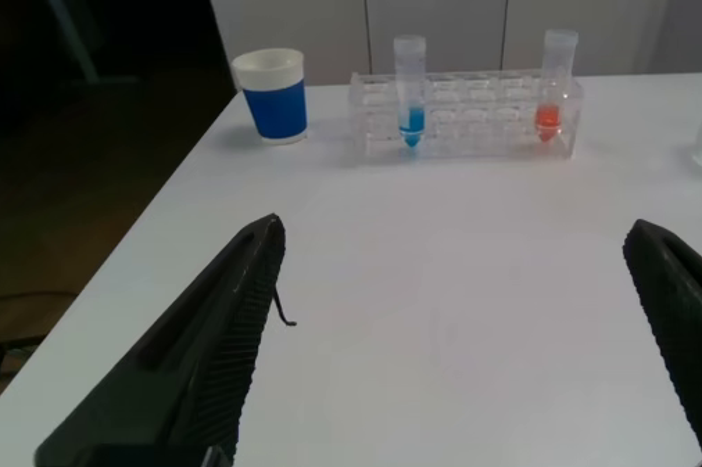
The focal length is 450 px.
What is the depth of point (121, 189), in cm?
189.1
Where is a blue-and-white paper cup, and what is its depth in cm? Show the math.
Pixel: (274, 108)
Opposite edges: (267, 49), (272, 143)
Apparent size = √((272 − 267)² + (143 − 49)²) = 94 px
Real size ≈ 10.8 cm
Depth = focal length × real size / apparent size = 450 × 10.8 / 94 = 51.7 cm
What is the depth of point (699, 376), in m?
0.085
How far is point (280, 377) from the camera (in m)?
0.287
